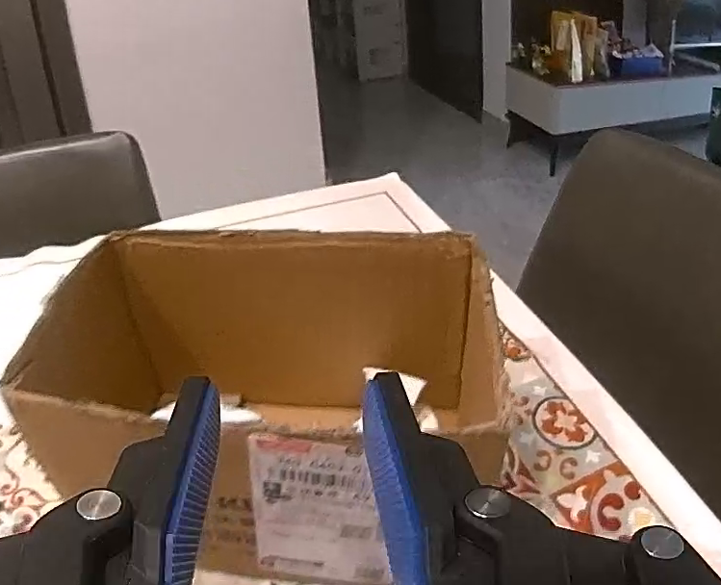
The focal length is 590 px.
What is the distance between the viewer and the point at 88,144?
659mm

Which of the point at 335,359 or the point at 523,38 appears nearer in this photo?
the point at 335,359

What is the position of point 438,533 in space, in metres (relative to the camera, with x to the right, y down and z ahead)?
(0.012, 0.034, 0.078)

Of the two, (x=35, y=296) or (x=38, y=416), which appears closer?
(x=38, y=416)

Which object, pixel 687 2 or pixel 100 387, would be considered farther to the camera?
pixel 687 2

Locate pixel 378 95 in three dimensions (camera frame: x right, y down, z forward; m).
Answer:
(0.123, -1.156, 3.382)

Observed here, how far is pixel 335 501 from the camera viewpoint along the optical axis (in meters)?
0.253

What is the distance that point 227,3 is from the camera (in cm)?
128.7

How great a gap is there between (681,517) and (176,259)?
36.9cm

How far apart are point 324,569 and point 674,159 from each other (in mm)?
433

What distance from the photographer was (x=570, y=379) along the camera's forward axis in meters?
0.442

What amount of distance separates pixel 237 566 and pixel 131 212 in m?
0.498

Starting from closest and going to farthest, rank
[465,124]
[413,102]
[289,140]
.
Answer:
[289,140], [465,124], [413,102]

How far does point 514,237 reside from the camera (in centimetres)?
203.9

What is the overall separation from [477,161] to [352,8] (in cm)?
149.1

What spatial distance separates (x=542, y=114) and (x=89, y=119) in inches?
70.90

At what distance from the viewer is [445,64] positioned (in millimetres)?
3149

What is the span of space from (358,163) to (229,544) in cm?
244.7

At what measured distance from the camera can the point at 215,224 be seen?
0.673 meters

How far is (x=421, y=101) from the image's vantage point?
10.808 ft

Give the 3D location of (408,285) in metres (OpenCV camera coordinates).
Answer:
(0.029, -0.004, 0.353)

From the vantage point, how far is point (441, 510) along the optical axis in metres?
0.083

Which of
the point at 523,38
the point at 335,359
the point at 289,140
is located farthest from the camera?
the point at 523,38
